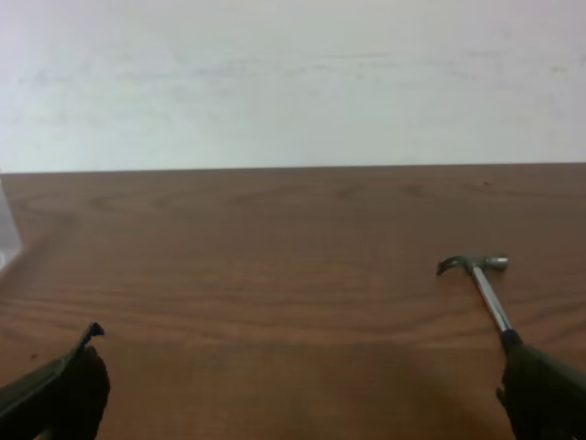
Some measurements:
Operator: How far is the hammer at pixel (490,301) displaced sideways from the gripper fingers? Give it in cm.
Robot: right by 15.8 centimetres
Operator: Robot, how far forward along the approach axis is the hammer at pixel (490,301) from your fingertips? Give it in cm.
Robot: 22.0 centimetres
